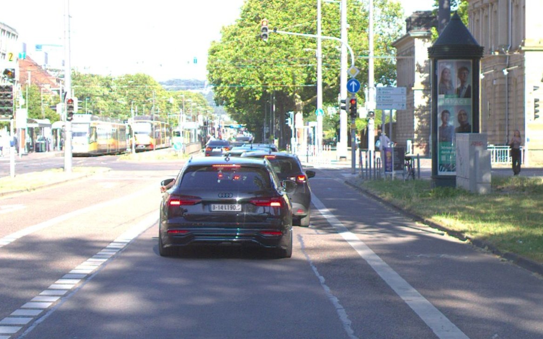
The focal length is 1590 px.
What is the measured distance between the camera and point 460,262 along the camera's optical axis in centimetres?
2220

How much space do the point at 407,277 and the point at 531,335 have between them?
5.88m

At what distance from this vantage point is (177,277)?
748 inches

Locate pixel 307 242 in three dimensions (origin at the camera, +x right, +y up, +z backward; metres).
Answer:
(0.60, -1.20, -26.20)

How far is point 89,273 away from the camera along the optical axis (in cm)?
1954

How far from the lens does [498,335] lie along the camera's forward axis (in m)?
13.6

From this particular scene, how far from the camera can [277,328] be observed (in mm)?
13930

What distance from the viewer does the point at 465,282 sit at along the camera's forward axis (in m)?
18.9

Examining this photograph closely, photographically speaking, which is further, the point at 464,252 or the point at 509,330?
the point at 464,252

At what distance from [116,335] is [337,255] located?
10345mm

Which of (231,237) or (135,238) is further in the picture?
(135,238)

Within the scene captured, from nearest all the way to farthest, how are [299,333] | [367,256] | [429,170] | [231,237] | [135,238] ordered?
[299,333], [231,237], [367,256], [135,238], [429,170]

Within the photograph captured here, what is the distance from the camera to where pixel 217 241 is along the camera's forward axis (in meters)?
21.8

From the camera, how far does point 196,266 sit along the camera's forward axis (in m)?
20.6

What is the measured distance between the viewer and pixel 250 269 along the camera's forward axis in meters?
20.4

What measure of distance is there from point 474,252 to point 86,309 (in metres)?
10.3

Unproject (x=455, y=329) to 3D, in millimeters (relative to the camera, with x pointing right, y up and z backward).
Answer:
(1616, -1399, -14010)

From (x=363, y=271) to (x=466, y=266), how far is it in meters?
1.68

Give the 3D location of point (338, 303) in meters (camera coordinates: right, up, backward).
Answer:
(0.68, -1.36, -16.28)

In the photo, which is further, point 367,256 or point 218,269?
point 367,256

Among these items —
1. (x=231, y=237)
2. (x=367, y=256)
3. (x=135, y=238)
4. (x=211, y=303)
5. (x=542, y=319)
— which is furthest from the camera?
(x=135, y=238)

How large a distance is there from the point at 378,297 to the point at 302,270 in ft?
12.2

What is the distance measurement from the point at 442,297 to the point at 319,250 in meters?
7.84
